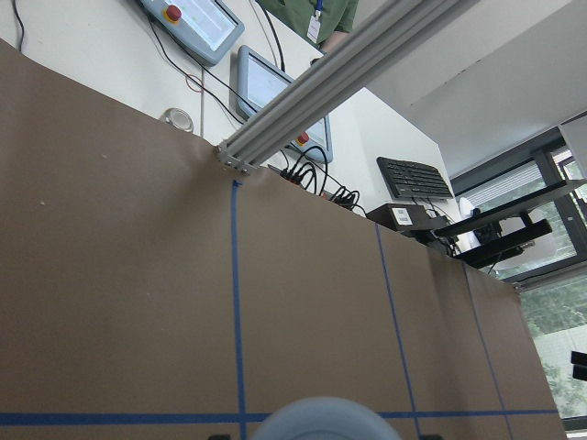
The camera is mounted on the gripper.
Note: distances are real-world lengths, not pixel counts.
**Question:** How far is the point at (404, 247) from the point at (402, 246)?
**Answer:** ~0.8 cm.

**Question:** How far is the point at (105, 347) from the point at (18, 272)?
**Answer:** ~11.4 cm.

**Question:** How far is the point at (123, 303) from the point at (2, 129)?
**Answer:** ~23.1 cm.

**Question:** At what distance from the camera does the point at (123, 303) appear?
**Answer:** ~48.0 cm.

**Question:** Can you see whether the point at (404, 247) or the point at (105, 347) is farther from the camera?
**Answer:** The point at (404, 247).

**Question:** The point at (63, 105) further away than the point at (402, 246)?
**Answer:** Nope.

